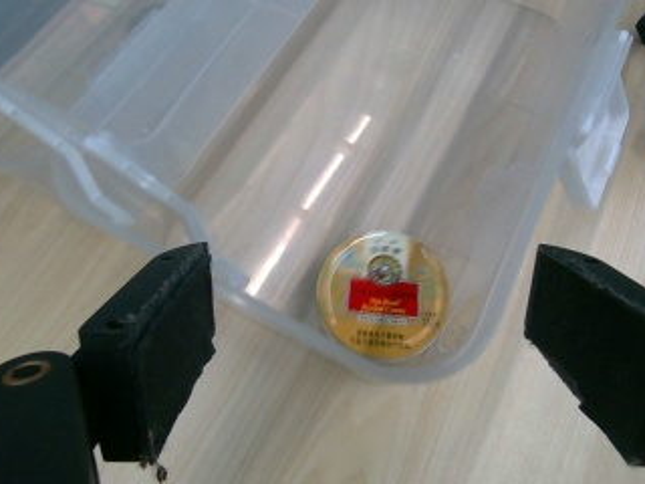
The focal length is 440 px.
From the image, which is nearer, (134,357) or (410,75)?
(134,357)

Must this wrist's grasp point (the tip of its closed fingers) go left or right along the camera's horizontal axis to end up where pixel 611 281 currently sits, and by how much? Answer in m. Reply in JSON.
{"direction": "right", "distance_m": 0.039}

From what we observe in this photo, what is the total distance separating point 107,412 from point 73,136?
5.37 inches

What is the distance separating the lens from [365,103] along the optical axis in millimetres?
309

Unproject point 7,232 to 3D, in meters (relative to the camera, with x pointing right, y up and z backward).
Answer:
(-0.204, 0.006, -0.284)

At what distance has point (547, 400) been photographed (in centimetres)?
23.1

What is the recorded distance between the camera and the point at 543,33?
1.078ft

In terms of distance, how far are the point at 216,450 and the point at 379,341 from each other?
10.4 centimetres

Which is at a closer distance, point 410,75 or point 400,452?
point 400,452

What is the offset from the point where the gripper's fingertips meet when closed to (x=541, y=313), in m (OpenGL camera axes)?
(0.034, -0.009, 0.019)

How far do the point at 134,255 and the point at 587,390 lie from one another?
25.7 centimetres

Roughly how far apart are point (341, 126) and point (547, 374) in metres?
0.20

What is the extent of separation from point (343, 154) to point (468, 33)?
0.475ft

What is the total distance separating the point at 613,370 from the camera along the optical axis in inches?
2.87

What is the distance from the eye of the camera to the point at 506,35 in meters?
0.33

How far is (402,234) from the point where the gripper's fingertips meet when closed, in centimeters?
13.7

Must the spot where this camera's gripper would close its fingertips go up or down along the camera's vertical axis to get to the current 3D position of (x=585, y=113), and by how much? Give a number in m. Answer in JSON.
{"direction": "up", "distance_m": 0.061}

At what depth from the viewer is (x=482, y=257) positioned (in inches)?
10.37

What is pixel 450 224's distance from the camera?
272 mm

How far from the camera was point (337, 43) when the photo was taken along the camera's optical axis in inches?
12.99

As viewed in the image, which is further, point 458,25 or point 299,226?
point 458,25

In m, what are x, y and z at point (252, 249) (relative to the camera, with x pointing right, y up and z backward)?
(-0.043, -0.004, -0.272)

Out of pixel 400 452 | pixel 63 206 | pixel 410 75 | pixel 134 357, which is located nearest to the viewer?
pixel 134 357

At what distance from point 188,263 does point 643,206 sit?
0.30 metres

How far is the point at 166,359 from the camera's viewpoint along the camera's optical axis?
0.07 meters

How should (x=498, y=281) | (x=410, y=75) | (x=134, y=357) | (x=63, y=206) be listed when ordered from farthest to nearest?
(x=410, y=75) → (x=63, y=206) → (x=498, y=281) → (x=134, y=357)

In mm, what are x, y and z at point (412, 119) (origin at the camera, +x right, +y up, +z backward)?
(63, 85, -302)
